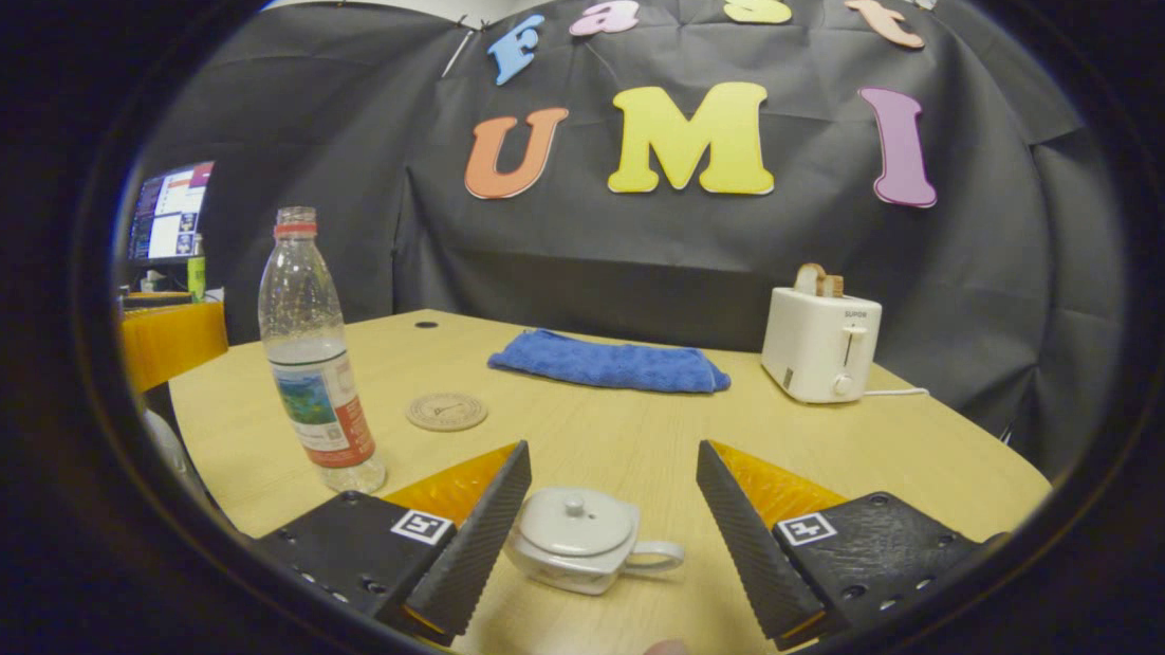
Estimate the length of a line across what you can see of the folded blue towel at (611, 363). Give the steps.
Physical span ~ 35.0 cm
Edges: (502, 349), (729, 378)
Span in the image = sqrt((729 - 502)**2 + (378 - 349)**2) = 229 px
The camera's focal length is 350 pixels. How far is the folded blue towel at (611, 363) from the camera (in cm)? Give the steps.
Distance = focal length * physical span / span in the image = 350 * 35.0 / 229 = 53.5 cm
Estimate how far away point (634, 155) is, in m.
0.74
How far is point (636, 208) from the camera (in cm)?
75.2
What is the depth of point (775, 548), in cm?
6.1
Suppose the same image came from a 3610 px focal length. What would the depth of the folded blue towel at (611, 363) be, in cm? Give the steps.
Distance = focal length * physical span / span in the image = 3610 * 35.0 / 229 = 551.7 cm
